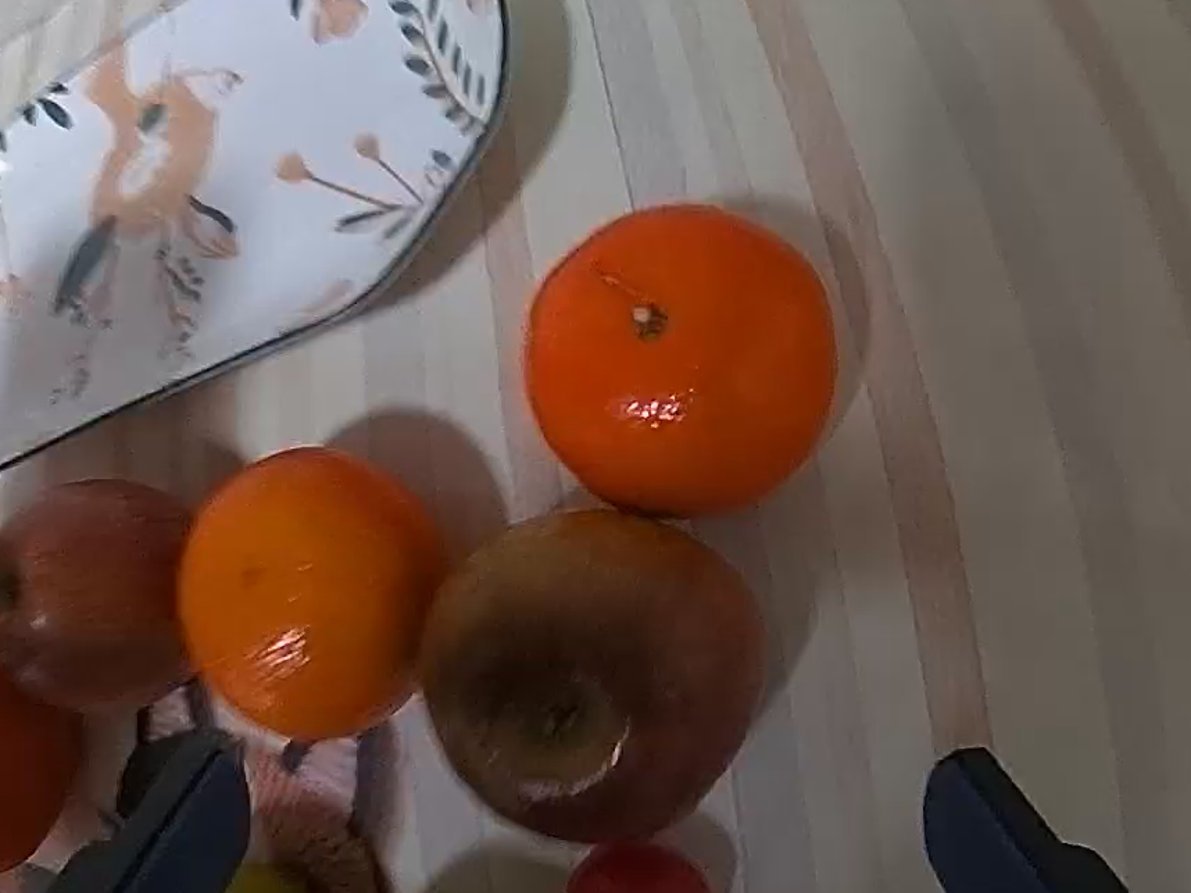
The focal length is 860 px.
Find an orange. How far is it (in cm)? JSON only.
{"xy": [678, 338], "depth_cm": 14.6}
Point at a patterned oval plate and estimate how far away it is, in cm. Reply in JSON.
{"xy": [215, 188], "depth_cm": 24.2}
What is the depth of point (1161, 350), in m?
0.16
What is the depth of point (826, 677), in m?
0.17
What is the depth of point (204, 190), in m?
0.24
